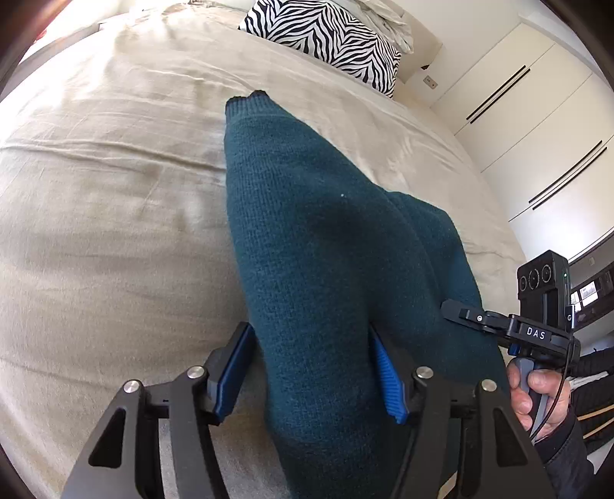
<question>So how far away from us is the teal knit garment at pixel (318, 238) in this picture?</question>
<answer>Approximately 9.2 cm</answer>
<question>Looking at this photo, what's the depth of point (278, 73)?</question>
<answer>Approximately 28.2 cm</answer>
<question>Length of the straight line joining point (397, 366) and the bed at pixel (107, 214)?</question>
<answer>Approximately 15.3 cm</answer>
